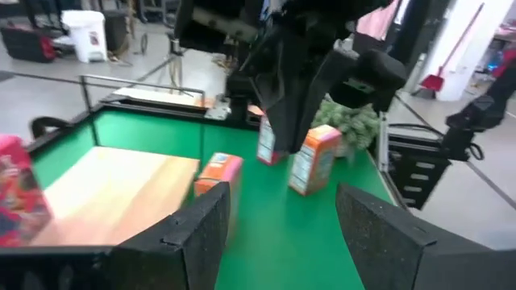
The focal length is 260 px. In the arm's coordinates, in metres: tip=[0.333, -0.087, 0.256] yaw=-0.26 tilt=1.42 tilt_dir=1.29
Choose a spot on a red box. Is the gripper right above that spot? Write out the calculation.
Red box: at (26, 216)
Going straight down, the gripper lands: below the image
Gap right in the image ≈ -0.253 m
Gap up in the image ≈ 0.133 m
Image right, in the arm's axes = (cos(yaw), sin(yaw)) = (cos(-0.26), sin(-0.26)) = (0.966, -0.257)
Image up, in the arm's axes = (-sin(yaw), cos(yaw)) = (0.257, 0.966)
Move = gap right * image right + gap up * image up = -0.253 * (0.966, -0.257) + 0.133 * (0.257, 0.966) = (-0.210, 0.193) m
Target = tip + move = (0.333, -0.087) + (-0.210, 0.193) = (0.123, 0.106) m
Distance to move = sqrt((-0.210)^2 + 0.193^2) = 0.285 m
Lined up (within 0.02 m)? 0.285 >= 0.02, so no
